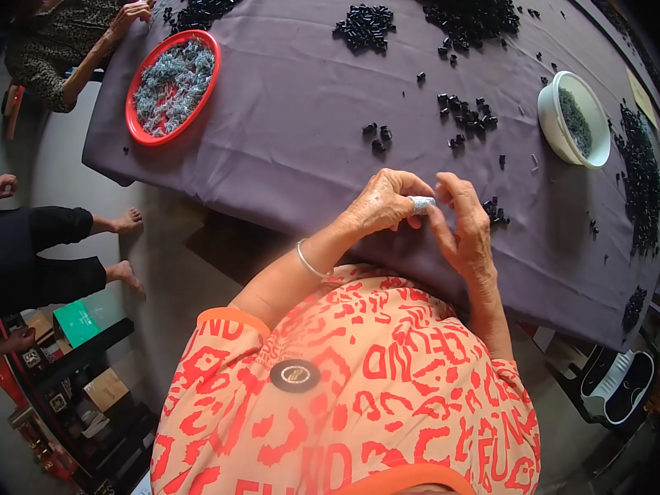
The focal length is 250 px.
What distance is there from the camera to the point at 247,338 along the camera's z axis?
232 mm

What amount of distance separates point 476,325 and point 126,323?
1664mm

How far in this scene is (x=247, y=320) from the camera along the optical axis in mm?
251

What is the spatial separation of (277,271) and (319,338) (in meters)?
0.103

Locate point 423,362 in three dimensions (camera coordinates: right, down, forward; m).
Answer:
(0.086, 0.102, 0.201)

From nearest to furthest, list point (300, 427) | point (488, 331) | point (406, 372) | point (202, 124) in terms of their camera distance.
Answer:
point (300, 427)
point (406, 372)
point (488, 331)
point (202, 124)

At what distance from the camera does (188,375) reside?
174 mm

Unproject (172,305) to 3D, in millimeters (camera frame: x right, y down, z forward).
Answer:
(-803, 296, 1093)

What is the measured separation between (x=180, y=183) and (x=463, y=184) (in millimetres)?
431

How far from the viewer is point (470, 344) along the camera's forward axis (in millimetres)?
219

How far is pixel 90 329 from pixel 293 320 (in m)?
1.866

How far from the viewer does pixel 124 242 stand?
3.216 ft

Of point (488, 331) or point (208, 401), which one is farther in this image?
point (488, 331)

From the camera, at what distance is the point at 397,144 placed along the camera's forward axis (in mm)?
332

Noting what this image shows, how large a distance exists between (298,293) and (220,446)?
0.191 meters

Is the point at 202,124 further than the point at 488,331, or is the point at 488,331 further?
the point at 202,124

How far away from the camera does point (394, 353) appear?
208 millimetres

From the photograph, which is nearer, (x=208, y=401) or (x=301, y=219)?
(x=208, y=401)

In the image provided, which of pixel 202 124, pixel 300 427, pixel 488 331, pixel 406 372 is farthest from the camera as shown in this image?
pixel 202 124

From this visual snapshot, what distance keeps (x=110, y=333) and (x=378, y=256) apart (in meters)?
1.786

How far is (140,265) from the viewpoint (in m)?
1.009

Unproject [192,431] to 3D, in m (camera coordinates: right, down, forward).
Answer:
(-0.093, 0.127, 0.121)

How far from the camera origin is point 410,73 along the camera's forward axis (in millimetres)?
302
